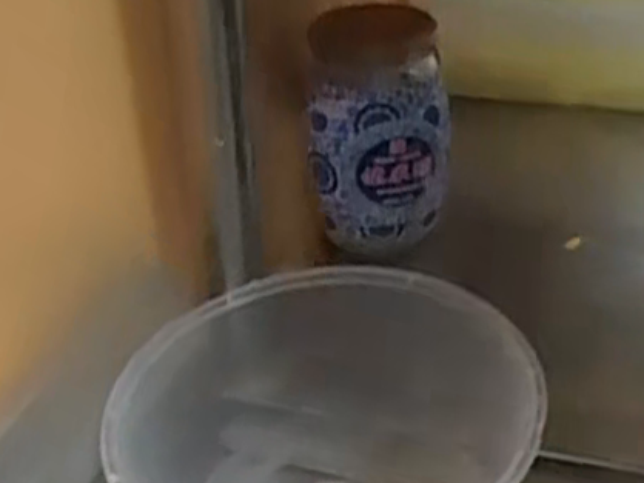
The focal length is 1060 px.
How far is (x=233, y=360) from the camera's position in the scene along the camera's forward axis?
1.903ft

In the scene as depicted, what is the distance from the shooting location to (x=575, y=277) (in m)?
0.76

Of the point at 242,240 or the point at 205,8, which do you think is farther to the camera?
the point at 242,240

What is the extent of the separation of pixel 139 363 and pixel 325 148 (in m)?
0.30

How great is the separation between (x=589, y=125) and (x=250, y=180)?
0.52m

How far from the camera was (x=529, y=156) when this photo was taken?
3.024ft

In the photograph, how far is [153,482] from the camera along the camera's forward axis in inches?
17.23

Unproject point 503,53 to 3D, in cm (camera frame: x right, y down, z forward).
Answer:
(17.6, -18.4, 102.0)

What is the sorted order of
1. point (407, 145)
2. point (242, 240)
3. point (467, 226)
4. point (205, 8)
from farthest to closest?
point (467, 226)
point (407, 145)
point (242, 240)
point (205, 8)

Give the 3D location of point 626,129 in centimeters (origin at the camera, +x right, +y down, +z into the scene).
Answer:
(27.2, -10.0, 93.1)

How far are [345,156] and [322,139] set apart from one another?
0.85 inches

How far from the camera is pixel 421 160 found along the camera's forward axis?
0.71m

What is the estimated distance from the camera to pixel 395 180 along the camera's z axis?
715 millimetres

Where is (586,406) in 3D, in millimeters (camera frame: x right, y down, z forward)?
(155, 97, 618)

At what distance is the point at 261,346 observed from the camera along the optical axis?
56.3cm

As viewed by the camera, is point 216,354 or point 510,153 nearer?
point 216,354

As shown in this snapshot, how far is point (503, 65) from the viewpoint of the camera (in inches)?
40.37

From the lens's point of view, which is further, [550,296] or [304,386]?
[550,296]

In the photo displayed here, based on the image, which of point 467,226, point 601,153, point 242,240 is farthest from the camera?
point 601,153

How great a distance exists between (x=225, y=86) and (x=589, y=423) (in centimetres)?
29.2

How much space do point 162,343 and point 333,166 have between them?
0.28 m

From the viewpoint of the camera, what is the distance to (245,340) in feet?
1.86

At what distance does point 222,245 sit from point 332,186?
0.19 m
